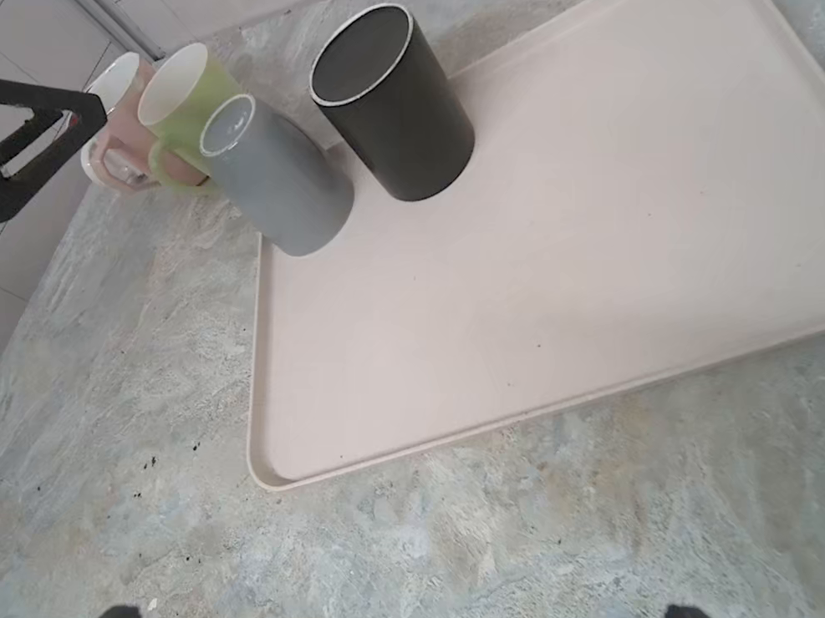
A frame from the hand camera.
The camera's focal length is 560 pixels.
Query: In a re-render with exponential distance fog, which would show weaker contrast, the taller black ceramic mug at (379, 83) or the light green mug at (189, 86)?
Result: the light green mug
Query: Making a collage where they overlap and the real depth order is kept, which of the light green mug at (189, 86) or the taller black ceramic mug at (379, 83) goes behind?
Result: the light green mug
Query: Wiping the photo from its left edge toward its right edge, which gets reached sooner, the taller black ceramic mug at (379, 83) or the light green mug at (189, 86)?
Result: the light green mug
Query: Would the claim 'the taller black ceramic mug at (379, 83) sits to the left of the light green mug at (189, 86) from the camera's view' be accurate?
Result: no
